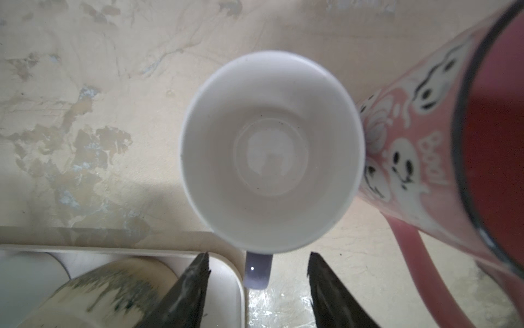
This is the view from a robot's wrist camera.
The red mug at pixel (443,122) is where the tray at pixel (224,308) has to end up. Which way does it move, left or right? -> right
What is the depth of the tray at pixel (224,308) relative to the red mug at pixel (443,122), as seen from the camera: closer or farther? -> farther
For the gripper to avoid the tray at pixel (224,308), is the correct image-space direction down or up? -> up
As the frame is displayed, does the tray at pixel (224,308) sit down or up from the red mug at pixel (443,122)? -> down
